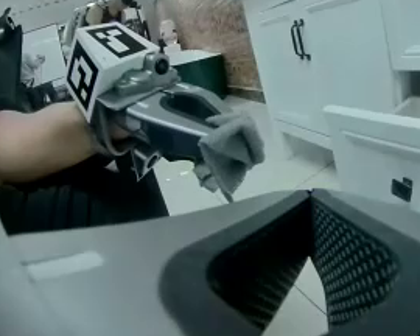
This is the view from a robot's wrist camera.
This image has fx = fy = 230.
[request] At what distance from the camera does the cabinet near (349, 30) appear? Report lengths in inches. Tell me briefly.
[reply] Approximately 15.9 inches.
[request] Need depth of pixel (238, 81) from the camera. Report lengths in inches. Answer in a sentence.
[reply] I'd estimate 91.7 inches.
[request] How much depth separates pixel (208, 213) from pixel (293, 83)? Report lengths in inches. Answer in a sentence.
[reply] That's about 24.8 inches.
[request] Is pixel (282, 156) nearer the camera than pixel (184, 5), or is it the reverse? Answer in a sentence.
[reply] Pixel (282, 156) sits closer.
[request] Which has the larger depth value, pixel (174, 22) or pixel (154, 109)? Tell me briefly.
[reply] Pixel (174, 22), I'd say.
